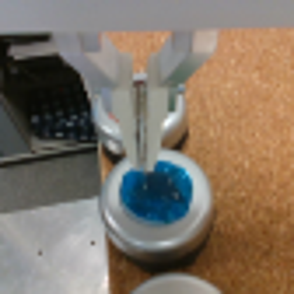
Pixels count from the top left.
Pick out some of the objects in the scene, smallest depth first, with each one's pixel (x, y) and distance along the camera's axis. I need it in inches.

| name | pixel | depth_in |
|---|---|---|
| silver metal bowl | [145, 243] | 7.8 |
| blue gel | [162, 194] | 8.2 |
| silver metal bowl | [106, 127] | 9.8 |
| black keyboard | [57, 113] | 69.5 |

